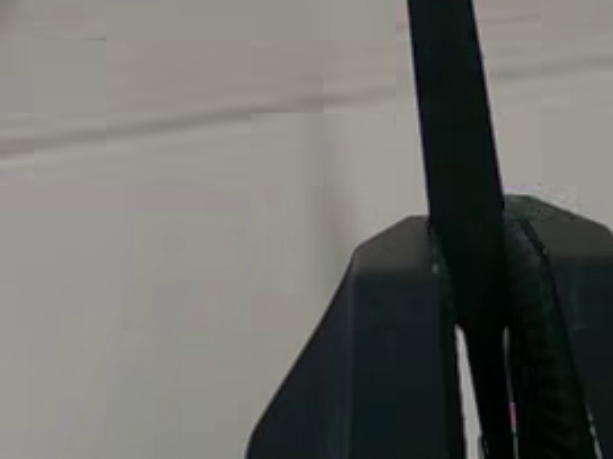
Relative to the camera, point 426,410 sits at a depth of 63 mm.
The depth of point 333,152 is 268 mm.
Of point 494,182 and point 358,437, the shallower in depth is point 358,437.
